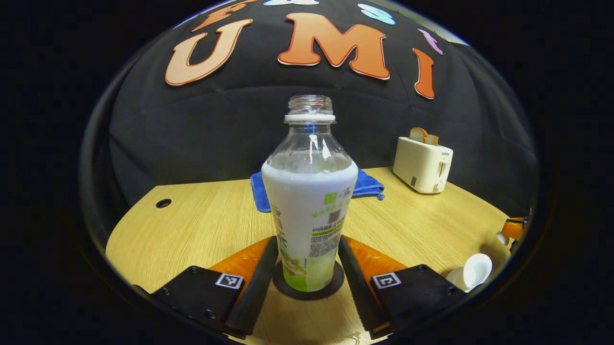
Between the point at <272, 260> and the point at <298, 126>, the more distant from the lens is the point at <272, 260>.
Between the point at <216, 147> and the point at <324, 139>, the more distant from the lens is the point at <216, 147>.
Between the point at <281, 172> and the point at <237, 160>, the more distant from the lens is the point at <237, 160>.
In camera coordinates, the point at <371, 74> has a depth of thirty-five centimetres.
